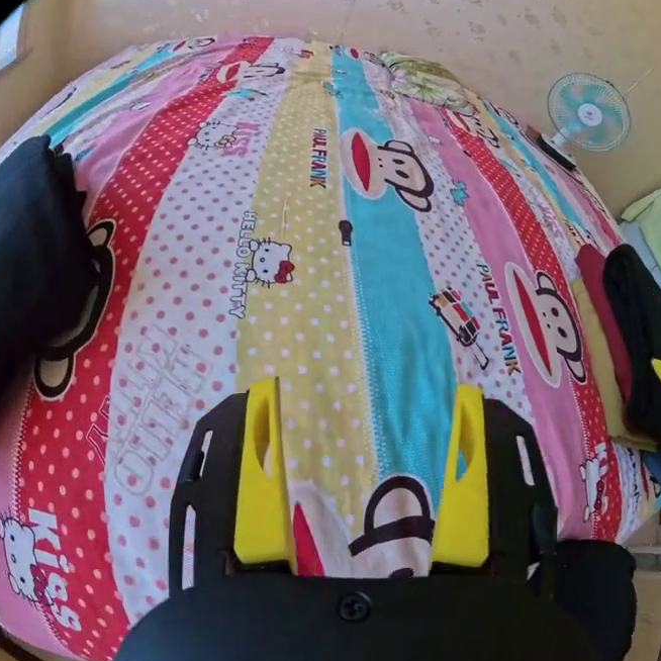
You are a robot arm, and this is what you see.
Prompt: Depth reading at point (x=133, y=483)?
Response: 211 millimeters

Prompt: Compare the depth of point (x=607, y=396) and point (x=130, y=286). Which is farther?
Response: Point (x=607, y=396)

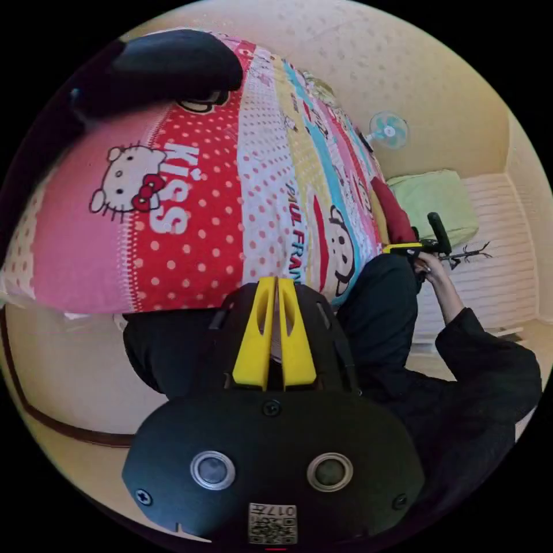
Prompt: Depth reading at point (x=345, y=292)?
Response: 492 millimeters

